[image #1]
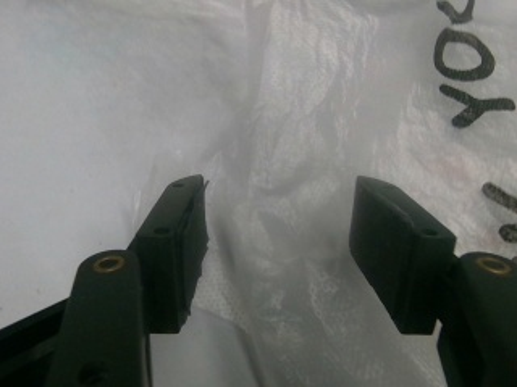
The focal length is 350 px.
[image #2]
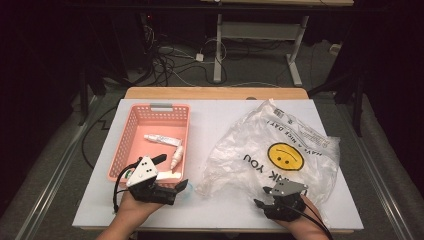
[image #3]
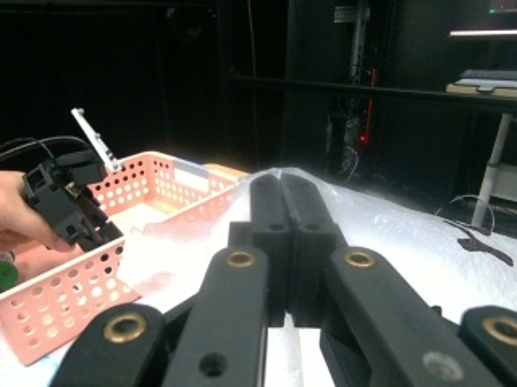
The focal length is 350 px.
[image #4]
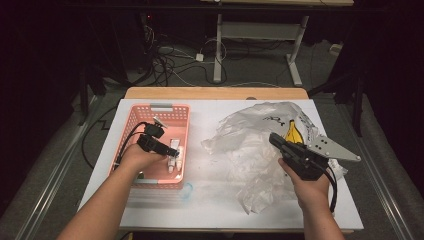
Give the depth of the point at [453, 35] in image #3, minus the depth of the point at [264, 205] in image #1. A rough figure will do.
1310 millimetres
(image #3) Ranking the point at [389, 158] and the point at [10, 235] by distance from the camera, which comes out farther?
the point at [389, 158]
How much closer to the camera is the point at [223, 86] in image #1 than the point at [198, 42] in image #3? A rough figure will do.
1362 millimetres
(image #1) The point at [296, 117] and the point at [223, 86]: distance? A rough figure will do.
~32 millimetres
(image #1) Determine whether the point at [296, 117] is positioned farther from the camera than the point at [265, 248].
yes
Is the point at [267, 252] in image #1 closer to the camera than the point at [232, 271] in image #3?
no
